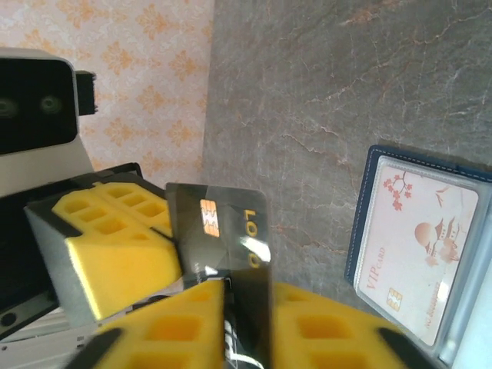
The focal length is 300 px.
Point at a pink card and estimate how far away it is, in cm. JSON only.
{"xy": [420, 214], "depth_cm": 15.9}
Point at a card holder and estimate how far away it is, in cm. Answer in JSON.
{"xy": [420, 250], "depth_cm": 16.0}
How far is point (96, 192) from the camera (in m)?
0.14
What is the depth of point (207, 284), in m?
0.09
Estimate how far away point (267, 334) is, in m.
0.07
